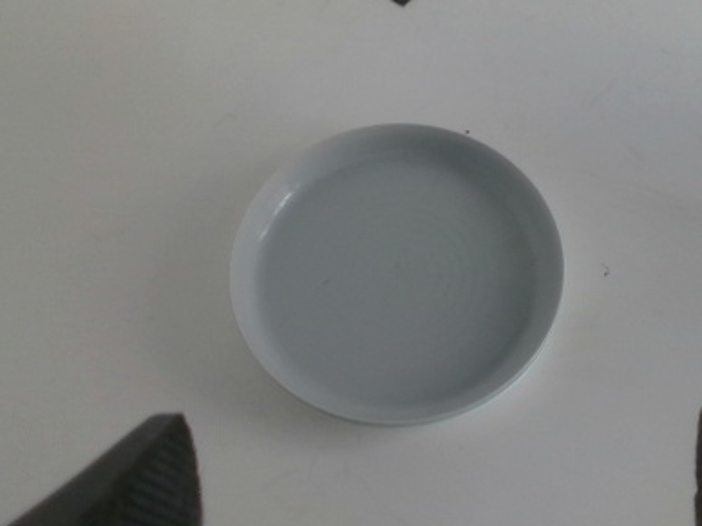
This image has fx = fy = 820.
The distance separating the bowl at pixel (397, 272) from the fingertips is 35.8 cm.
